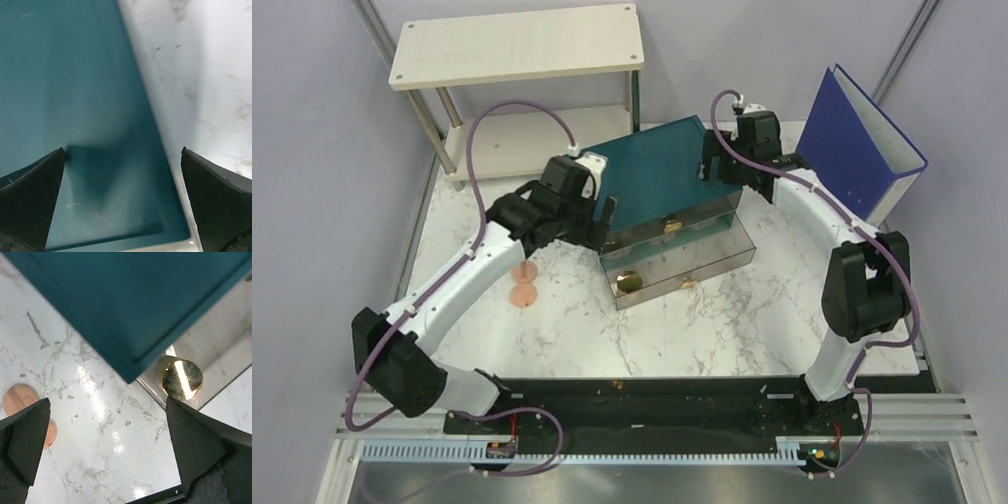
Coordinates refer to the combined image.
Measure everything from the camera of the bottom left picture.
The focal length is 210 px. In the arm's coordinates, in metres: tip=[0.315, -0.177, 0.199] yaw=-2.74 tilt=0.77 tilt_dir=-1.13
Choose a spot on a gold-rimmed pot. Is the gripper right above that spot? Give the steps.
Gold-rimmed pot: at (182, 377)
Going straight down, the gripper lands at: (114, 375)
Gap right in the picture ≈ 0.091 m
Gap up in the picture ≈ 0.003 m
Picture right, in the arm's axes = (cos(yaw), sin(yaw)) = (cos(-2.74), sin(-2.74)) = (-0.920, -0.391)
Picture up, in the arm's axes = (-sin(yaw), cos(yaw)) = (0.391, -0.920)
Move = gap right × picture right + gap up × picture up = 0.091 × (-0.920, -0.391) + 0.003 × (0.391, -0.920) = (-0.083, -0.038) m
Target = tip + move = (0.315, -0.177) + (-0.083, -0.038) = (0.232, -0.215) m
Distance to move = √((-0.083)² + (-0.038)²) = 0.091 m
Lined up (within 0.02 m)? 0.091 ≥ 0.02, so no
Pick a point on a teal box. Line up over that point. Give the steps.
Teal box: at (139, 295)
Going straight down, the gripper lands at: (114, 375)
Gap right in the picture ≈ 0.025 m
Gap up in the picture ≈ 0.080 m
Picture right, in the arm's axes = (cos(yaw), sin(yaw)) = (cos(-2.74), sin(-2.74)) = (-0.920, -0.391)
Picture up, in the arm's axes = (-sin(yaw), cos(yaw)) = (0.391, -0.920)
Move = gap right × picture right + gap up × picture up = 0.025 × (-0.920, -0.391) + 0.080 × (0.391, -0.920) = (0.008, -0.083) m
Target = tip + move = (0.315, -0.177) + (0.008, -0.083) = (0.323, -0.260) m
Distance to move = √(0.008² + (-0.083)²) = 0.083 m
Lined up before moving (within 0.02 m)? 0.083 ≥ 0.02, so no
